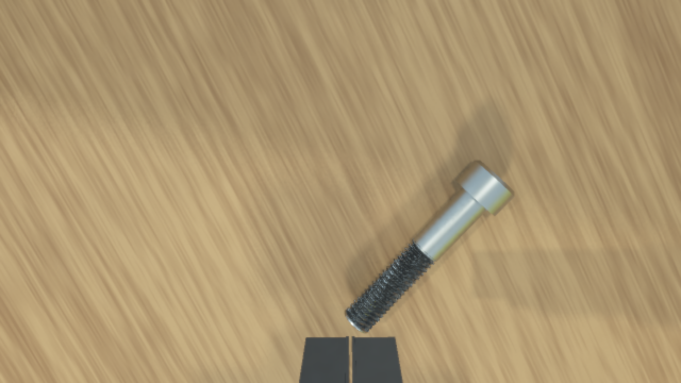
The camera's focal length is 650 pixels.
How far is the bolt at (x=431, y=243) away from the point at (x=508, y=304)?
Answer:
Roughly 4.4cm.
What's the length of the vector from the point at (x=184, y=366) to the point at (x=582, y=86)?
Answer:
Roughly 18.0cm.
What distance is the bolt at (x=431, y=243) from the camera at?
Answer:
Roughly 22.3cm.
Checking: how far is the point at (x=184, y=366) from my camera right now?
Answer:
Roughly 25.0cm.
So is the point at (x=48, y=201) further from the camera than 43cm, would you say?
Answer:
No.
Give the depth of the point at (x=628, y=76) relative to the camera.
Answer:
Roughly 22.5cm.
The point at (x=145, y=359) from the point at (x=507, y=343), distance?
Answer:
Roughly 13.9cm.
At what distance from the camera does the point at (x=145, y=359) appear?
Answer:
Roughly 25.0cm.
